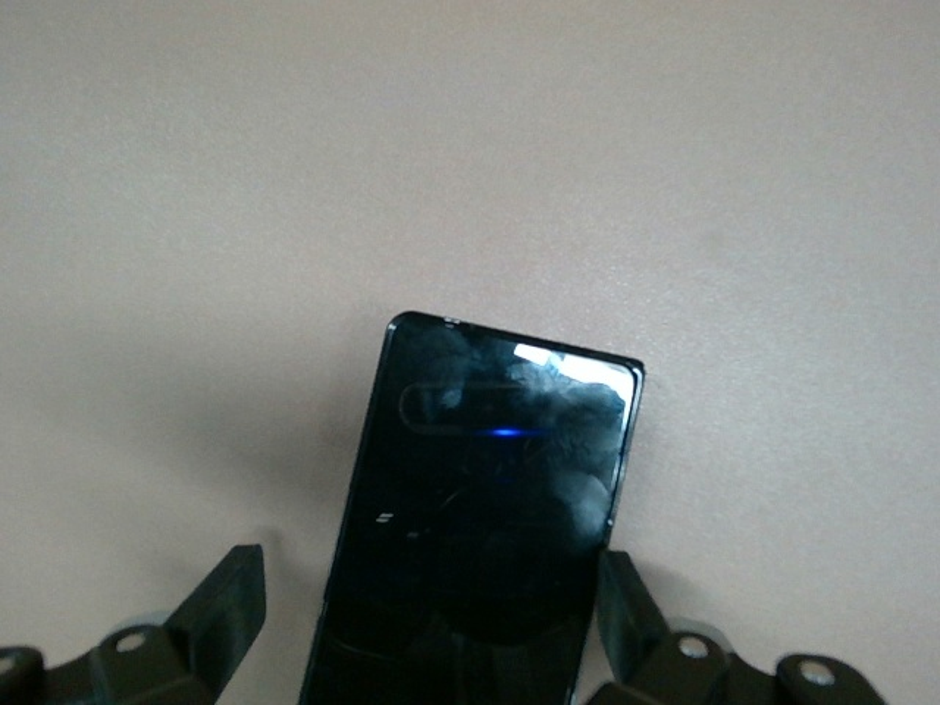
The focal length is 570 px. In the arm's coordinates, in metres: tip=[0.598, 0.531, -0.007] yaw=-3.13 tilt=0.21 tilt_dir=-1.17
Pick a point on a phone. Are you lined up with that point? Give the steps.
Phone: pixel (478, 520)
Spot straight below the gripper: (436, 561)
Gap right in the image ≈ 0.014 m
Gap up in the image ≈ 0.016 m
Image right, in the arm's axes = (cos(yaw), sin(yaw)) = (cos(-3.13), sin(-3.13)) = (-1.000, -0.012)
Image up, in the arm's axes = (-sin(yaw), cos(yaw)) = (0.012, -1.000)
Move = gap right · image right + gap up · image up = 0.014 · (-1.000, -0.012) + 0.016 · (0.012, -1.000) = (-0.014, -0.016) m
Target = tip + move = (0.598, 0.531) + (-0.014, -0.016) = (0.584, 0.515) m
Length of the move = √((-0.014)² + (-0.016)²) = 0.021 m
Lined up (within 0.02 m)? 0.021 ≥ 0.02, so no
